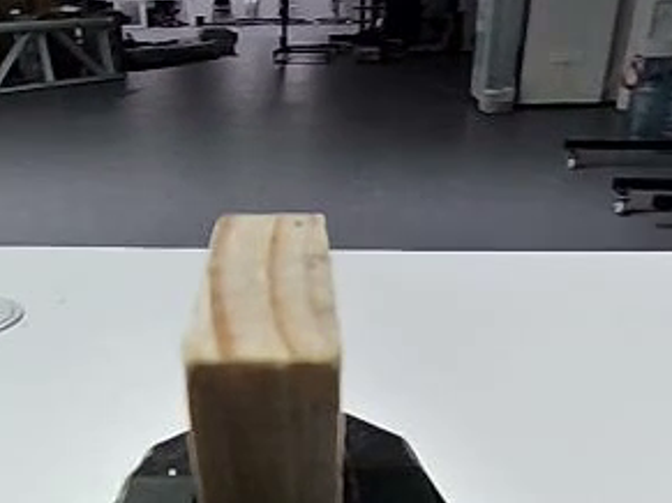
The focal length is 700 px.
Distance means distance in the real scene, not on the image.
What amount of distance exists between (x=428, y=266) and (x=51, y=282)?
25.1 cm

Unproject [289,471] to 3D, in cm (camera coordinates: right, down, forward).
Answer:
(-0.4, 1.9, 5.8)

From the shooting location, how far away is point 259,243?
7.5 cm

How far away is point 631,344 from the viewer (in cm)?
38.0

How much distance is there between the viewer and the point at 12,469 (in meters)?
0.264

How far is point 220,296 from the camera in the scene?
6.6 cm

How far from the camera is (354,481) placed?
71 millimetres

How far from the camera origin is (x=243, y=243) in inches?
2.97

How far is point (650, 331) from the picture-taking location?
39.7 centimetres

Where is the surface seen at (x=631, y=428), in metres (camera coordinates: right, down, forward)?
(0.127, 0.077, 0.309)

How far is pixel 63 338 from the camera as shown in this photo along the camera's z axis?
0.377 meters

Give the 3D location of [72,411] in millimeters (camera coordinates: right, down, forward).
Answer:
(-122, 73, 308)

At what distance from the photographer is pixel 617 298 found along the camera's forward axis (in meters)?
0.437
